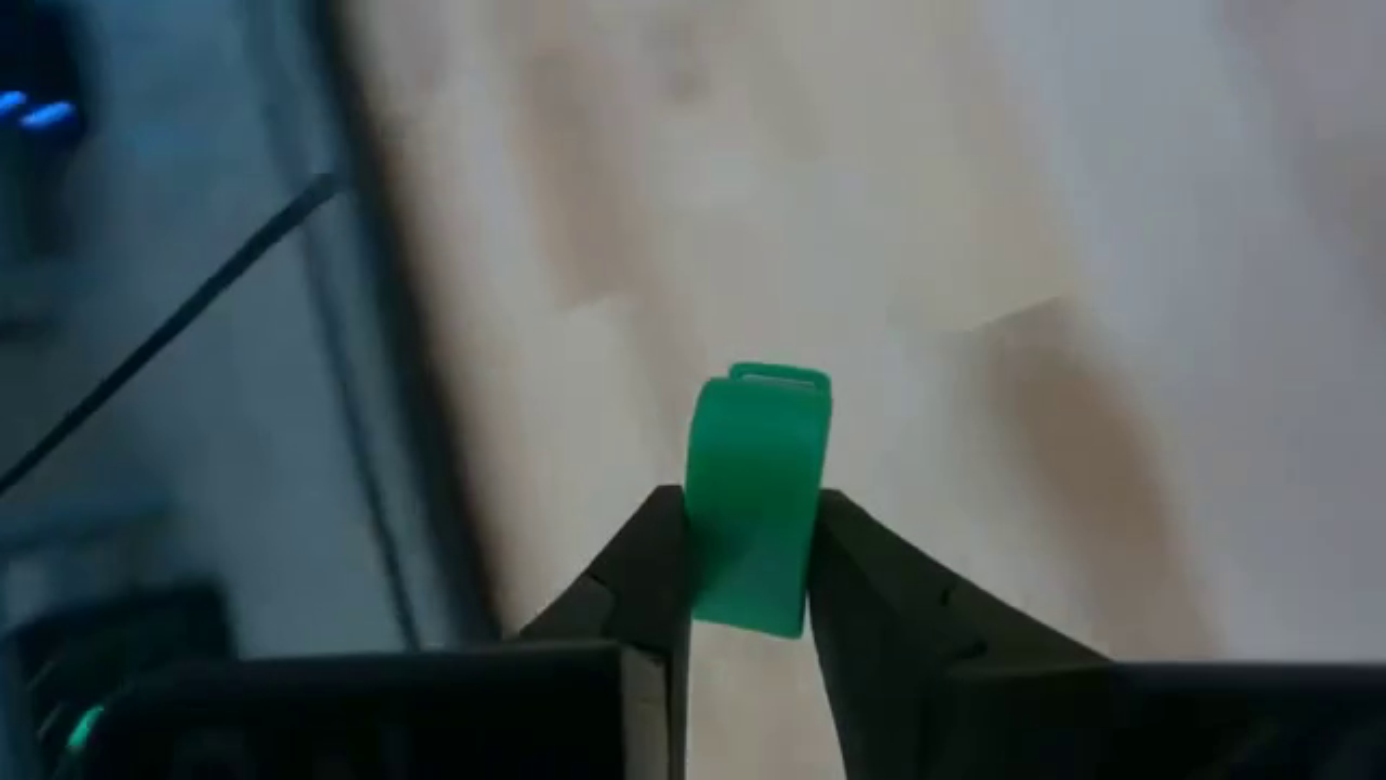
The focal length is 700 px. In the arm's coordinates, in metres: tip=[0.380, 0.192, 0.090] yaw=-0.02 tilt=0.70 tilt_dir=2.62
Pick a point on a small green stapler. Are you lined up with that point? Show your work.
Small green stapler: pixel (759, 503)
Going straight down, the gripper lands at: (947, 459)
Error right in the picture ≈ 0.008 m (measured in the arm's xy plane; from this camera angle, the point appears left of the landing spot)
Error up in the picture ≈ 0.005 m (measured in the arm's xy plane; from this camera angle, the point appears below the landing spot)
Picture right, in the arm's axes = (cos(yaw), sin(yaw)) = (cos(-0.02), sin(-0.02)) = (1.000, -0.020)
Picture up, in the arm's axes = (-sin(yaw), cos(yaw)) = (0.020, 1.000)
Move = error right × picture right + error up × picture up = 0.008 × (1.000, -0.020) + 0.005 × (0.020, 1.000) = (0.008, 0.005) m
New position = tip + move = (0.380, 0.192) + (0.008, 0.005) = (0.388, 0.197) m
Distance to move = √(0.008² + 0.005²) = 0.009 m
Lined up (within 0.02 m)? 0.009 < 0.02, so yes
